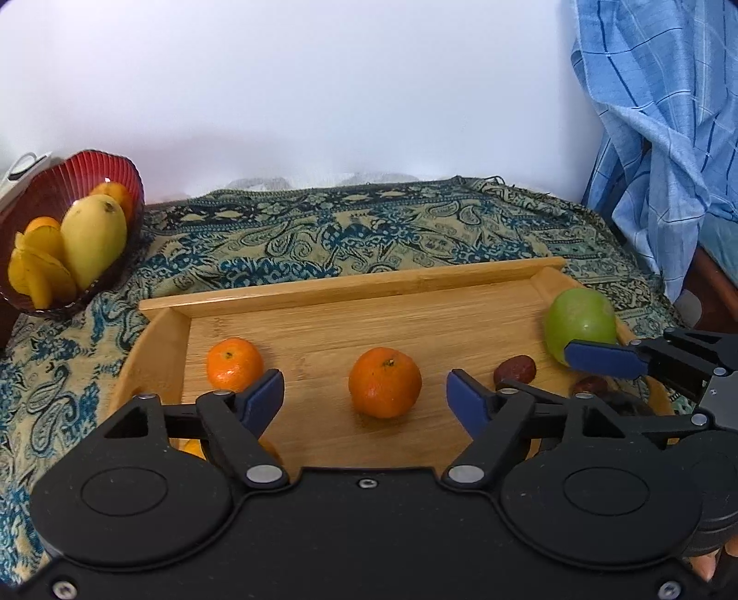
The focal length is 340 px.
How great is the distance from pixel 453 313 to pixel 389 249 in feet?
0.340

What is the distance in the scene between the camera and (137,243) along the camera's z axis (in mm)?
314

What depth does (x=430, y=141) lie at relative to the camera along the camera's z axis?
50.5cm

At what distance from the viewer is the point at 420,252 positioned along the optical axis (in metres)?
0.336

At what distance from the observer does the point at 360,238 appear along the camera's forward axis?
1.142 ft

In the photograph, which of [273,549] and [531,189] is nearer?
[273,549]

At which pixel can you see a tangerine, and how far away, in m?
[385,382], 0.180 m

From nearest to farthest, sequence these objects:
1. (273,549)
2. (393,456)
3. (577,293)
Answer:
(273,549)
(393,456)
(577,293)

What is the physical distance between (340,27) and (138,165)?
367 millimetres

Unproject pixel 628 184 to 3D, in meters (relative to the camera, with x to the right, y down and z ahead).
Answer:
(0.486, -0.200, 0.484)

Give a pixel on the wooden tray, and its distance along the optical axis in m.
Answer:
[350, 286], 0.258 m

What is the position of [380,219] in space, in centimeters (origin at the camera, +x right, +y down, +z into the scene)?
(1.4, -8.2, 38.2)

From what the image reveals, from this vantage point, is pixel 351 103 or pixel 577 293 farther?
pixel 351 103

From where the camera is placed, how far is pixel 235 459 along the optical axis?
6.3 centimetres

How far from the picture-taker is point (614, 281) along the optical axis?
32.9 cm

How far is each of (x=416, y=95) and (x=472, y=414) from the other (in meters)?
0.482

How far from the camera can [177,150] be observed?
0.433 meters

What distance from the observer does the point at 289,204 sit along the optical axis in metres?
0.412

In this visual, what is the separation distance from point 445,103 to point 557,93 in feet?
0.728
